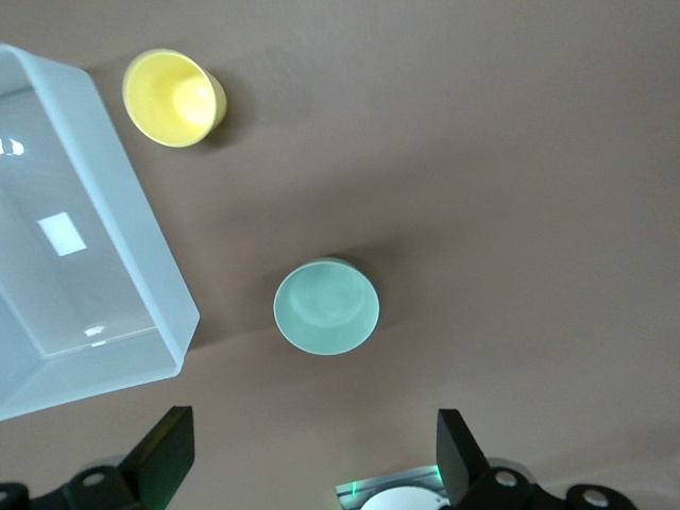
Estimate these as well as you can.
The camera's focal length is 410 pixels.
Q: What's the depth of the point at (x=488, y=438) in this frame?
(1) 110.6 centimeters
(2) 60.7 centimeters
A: (2)
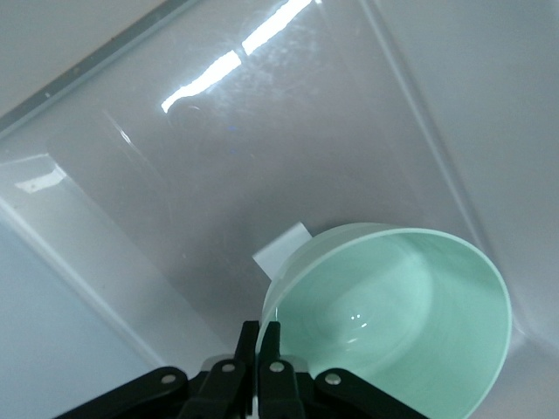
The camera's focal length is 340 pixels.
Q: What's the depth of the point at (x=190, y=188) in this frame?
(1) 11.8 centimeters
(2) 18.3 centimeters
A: (2)
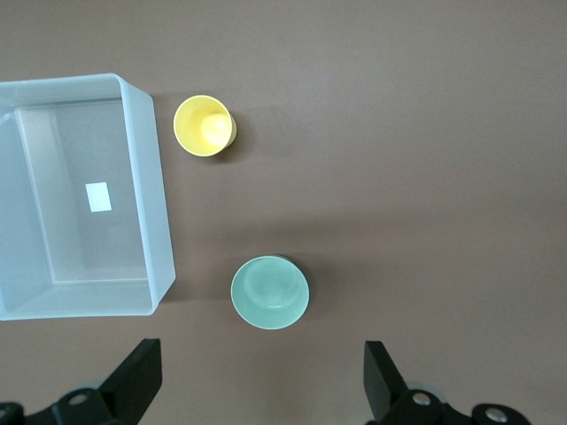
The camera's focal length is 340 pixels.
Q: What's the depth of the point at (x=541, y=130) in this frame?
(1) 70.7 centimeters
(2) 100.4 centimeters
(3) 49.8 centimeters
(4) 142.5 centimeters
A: (3)
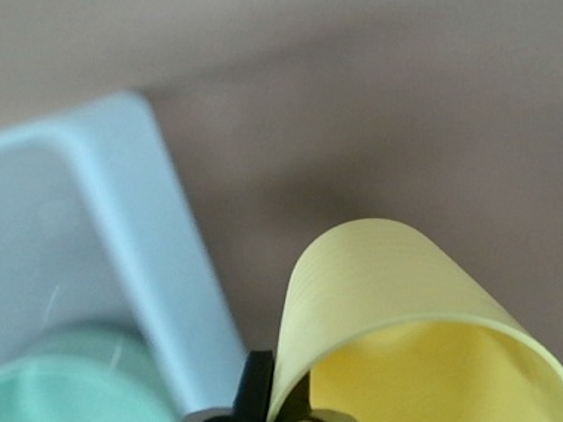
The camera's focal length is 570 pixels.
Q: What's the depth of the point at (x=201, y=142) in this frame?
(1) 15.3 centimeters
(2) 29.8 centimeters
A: (2)
